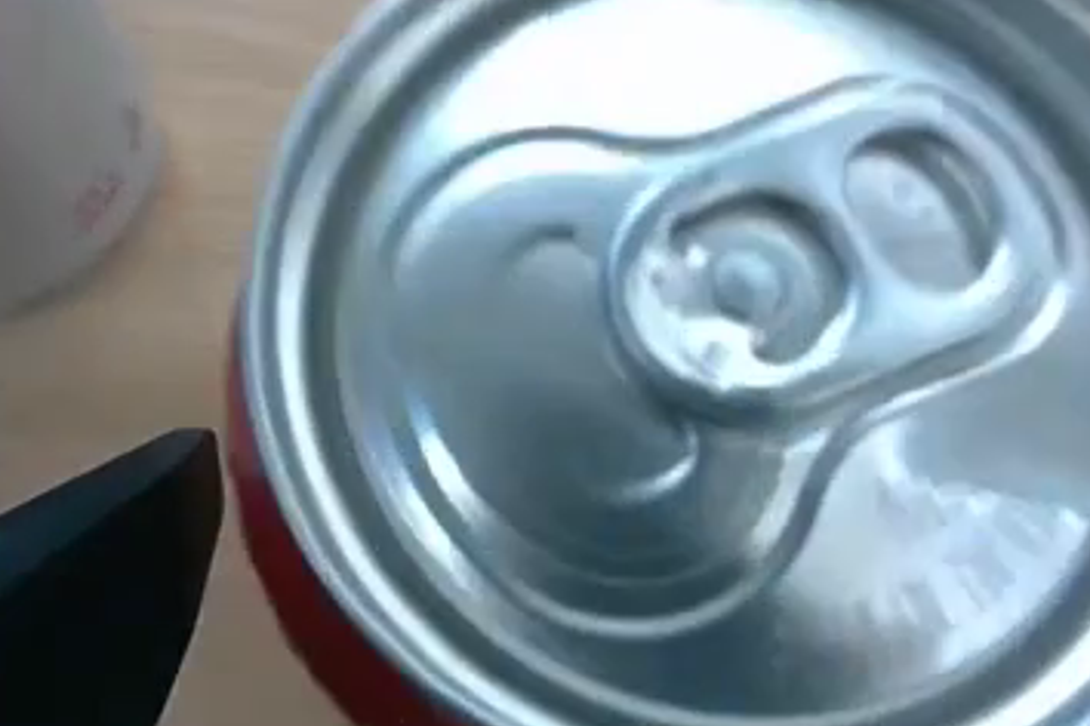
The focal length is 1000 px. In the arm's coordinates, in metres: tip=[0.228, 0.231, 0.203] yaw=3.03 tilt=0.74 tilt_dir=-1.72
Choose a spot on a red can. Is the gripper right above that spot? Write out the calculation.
Red can: pixel (749, 324)
Where the gripper would land: (599, 475)
Error right in the image ≈ 0.005 m
Error up in the image ≈ 0.000 m
Image right, in the arm's axes = (cos(yaw), sin(yaw)) = (cos(3.03), sin(3.03)) = (-0.994, 0.111)
Image up, in the arm's axes = (-sin(yaw), cos(yaw)) = (-0.111, -0.994)
Move = error right * image right + error up * image up = 0.005 * (-0.994, 0.111) + 0.000 * (-0.111, -0.994) = (-0.005, 0.001) m
Goal = tip + move = (0.228, 0.231) + (-0.005, 0.001) = (0.223, 0.232) m
Length of the move = sqrt((-0.005)^2 + 0.001^2) = 0.005 m
Lined up (within 0.02 m)? 0.005 < 0.02, so yes
